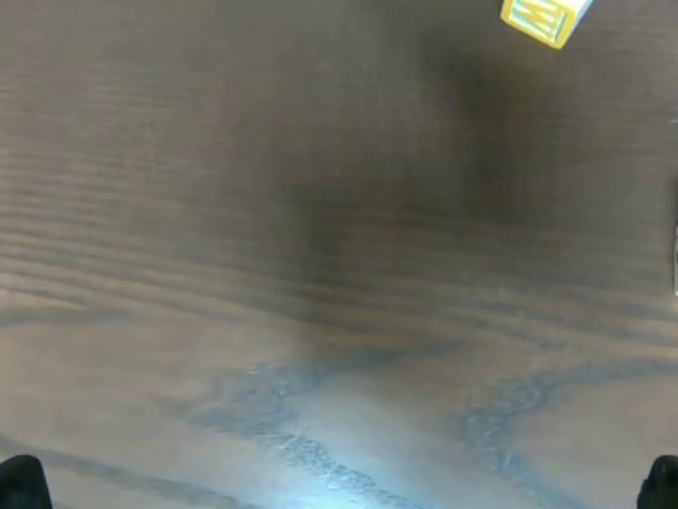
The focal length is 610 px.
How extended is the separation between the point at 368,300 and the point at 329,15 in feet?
0.428

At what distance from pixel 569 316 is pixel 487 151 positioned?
0.076 metres

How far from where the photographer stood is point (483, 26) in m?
0.267

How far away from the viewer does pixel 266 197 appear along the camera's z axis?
264 mm

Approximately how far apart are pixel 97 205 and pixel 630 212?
0.229 metres

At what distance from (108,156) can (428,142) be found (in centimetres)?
14.4

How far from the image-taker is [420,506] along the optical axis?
0.234 meters

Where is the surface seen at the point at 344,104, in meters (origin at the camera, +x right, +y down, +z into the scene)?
(0.002, -0.065, 0.268)

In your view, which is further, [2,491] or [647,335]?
[647,335]

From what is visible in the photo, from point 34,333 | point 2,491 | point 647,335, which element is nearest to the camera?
point 2,491

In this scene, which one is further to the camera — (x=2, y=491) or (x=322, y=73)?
(x=322, y=73)

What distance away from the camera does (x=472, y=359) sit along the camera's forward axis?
24.2 centimetres

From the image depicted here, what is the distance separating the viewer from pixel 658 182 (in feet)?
0.808

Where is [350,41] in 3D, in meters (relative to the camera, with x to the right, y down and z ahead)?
(0.005, -0.095, 0.273)

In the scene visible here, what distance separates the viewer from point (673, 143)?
249 millimetres

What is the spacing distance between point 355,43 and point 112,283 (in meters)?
0.151

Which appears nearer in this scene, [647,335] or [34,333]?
[647,335]

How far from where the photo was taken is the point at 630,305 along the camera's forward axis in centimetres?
23.9

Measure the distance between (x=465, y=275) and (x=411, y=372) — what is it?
45mm

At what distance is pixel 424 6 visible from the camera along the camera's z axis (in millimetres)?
272

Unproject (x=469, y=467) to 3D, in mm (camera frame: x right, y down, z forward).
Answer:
(51, 84, 234)

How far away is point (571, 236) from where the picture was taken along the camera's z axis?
0.808 ft

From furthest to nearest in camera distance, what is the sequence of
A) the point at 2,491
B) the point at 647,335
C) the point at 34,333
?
the point at 34,333, the point at 647,335, the point at 2,491
